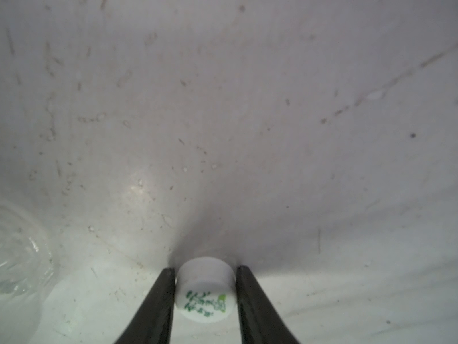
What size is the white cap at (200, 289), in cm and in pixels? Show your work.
Real size: about 2.7 cm
Endpoints: (176, 289), (235, 289)
Apparent size = 235 - 176 = 59 px
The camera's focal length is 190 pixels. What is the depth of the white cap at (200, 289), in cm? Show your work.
Depth = focal length * real size / apparent size = 190 * 2.7 / 59 = 8.7 cm
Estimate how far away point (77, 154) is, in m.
0.076
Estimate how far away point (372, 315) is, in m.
0.111
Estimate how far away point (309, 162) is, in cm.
7.6
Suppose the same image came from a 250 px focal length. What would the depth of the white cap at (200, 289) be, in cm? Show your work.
Depth = focal length * real size / apparent size = 250 * 2.7 / 59 = 11.4 cm
